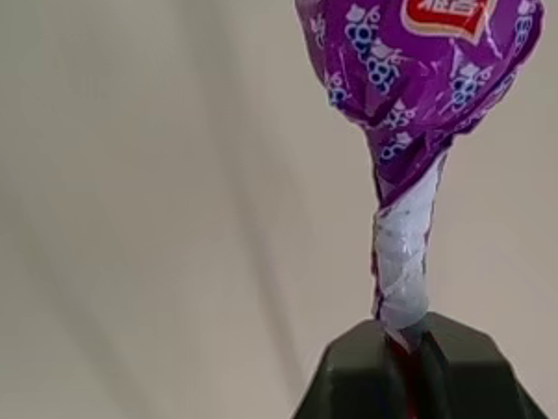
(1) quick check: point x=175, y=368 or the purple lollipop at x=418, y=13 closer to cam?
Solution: the purple lollipop at x=418, y=13
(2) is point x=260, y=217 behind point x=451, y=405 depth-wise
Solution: yes
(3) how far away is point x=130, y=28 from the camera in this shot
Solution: approx. 157 millimetres
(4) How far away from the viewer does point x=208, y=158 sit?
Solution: approx. 159 millimetres
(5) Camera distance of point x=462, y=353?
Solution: approx. 80 millimetres
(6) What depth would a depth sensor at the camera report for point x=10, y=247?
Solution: approx. 160 millimetres
